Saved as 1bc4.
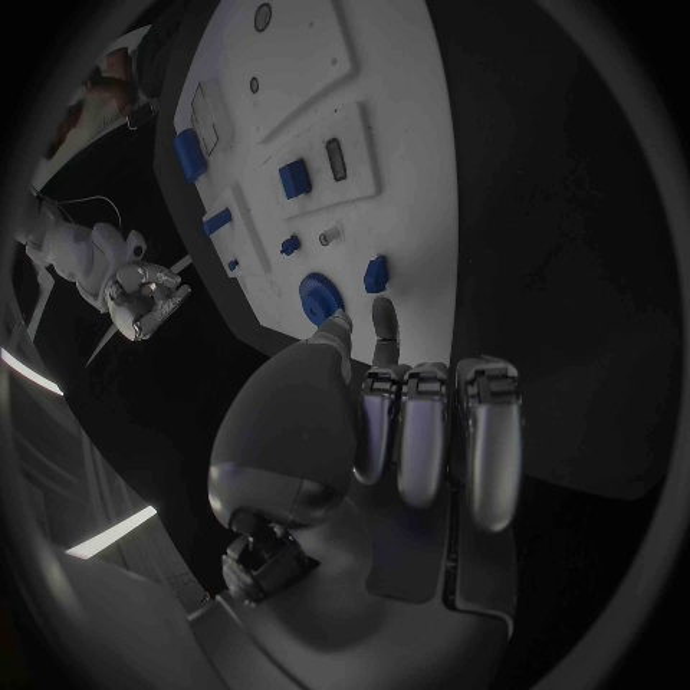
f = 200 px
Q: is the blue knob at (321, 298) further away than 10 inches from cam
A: Nope
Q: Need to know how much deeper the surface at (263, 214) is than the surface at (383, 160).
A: 3.5 inches
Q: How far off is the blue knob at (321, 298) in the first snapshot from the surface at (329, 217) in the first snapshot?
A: 2.7 inches
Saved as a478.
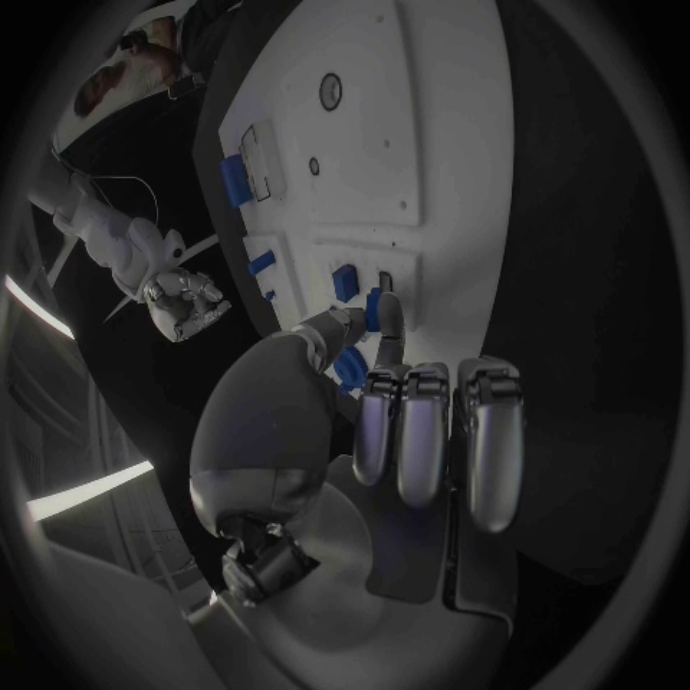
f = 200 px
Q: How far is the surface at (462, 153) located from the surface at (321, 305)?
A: 7.8 inches
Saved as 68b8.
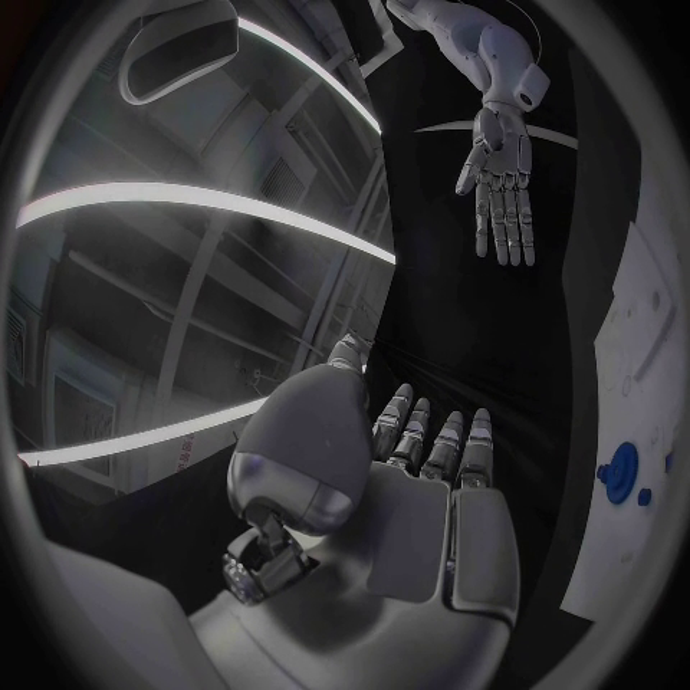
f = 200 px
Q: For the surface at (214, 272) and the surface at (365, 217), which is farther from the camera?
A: The surface at (365, 217)
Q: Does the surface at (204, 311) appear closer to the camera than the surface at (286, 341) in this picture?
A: Yep
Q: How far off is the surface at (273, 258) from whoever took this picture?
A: 80.8 inches
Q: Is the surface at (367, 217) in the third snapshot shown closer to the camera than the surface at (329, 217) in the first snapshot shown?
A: Nope
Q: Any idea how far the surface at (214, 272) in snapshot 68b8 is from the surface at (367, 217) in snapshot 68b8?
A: 79.9 inches
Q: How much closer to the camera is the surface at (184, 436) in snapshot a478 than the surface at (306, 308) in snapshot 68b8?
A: 62.7 inches
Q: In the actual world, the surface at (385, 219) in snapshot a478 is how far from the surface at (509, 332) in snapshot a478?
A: 3.9 inches
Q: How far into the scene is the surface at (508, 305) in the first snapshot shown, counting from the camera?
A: 4.3 inches
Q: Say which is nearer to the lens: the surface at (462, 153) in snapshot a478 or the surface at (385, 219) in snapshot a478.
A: The surface at (462, 153) in snapshot a478
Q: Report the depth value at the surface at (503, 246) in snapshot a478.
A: 3.0 inches
